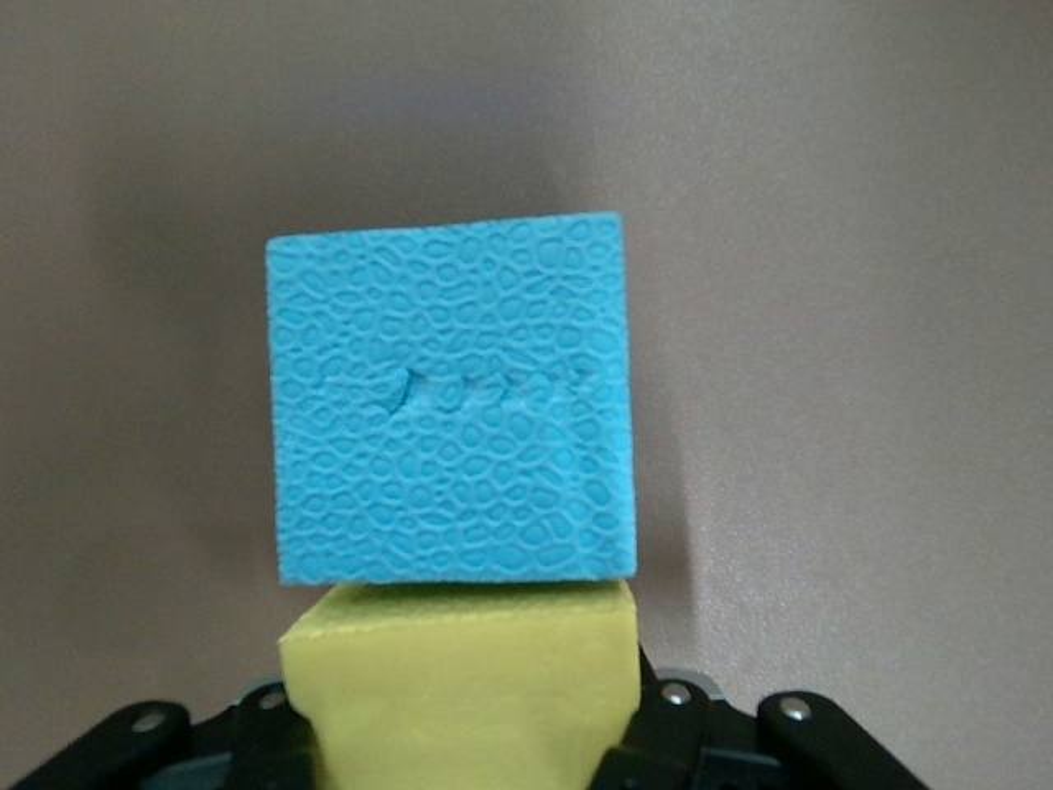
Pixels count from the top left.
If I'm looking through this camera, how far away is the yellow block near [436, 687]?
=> ~98 millimetres
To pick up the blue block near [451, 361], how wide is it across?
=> ~56 millimetres
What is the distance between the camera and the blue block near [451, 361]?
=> ~98 millimetres
